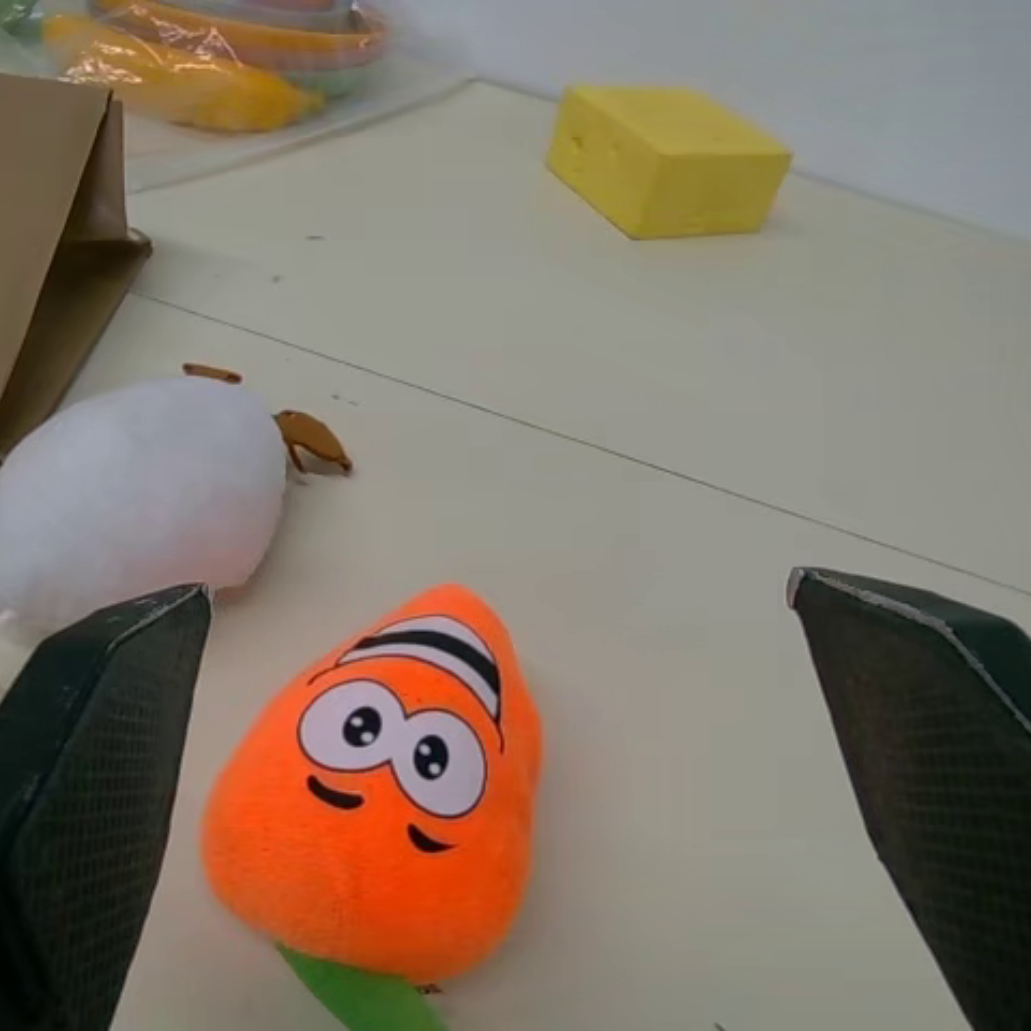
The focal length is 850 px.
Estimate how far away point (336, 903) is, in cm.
14.1
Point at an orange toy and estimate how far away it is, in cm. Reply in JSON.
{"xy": [391, 782], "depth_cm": 14.9}
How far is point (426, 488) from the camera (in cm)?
28.0
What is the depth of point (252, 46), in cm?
45.4
